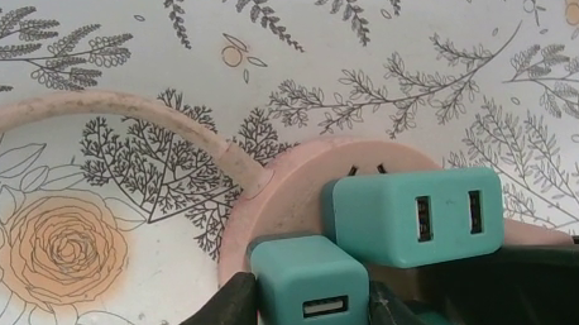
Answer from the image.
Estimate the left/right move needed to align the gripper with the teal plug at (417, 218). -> For the teal plug at (417, 218): 28 millimetres right.
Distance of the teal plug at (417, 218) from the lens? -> 134 millimetres.
